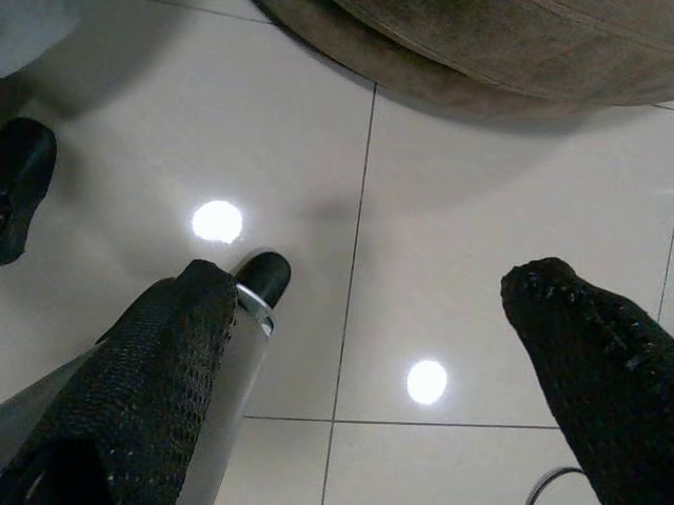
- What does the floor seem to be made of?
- Glossy tiles
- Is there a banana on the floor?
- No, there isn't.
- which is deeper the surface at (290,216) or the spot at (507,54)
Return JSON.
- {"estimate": "surface at (290,216)"}
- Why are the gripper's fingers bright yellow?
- The gripper's fingers are actually black, not yellow.
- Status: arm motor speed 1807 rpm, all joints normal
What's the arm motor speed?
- The arm motor speed is 1807 rpm.
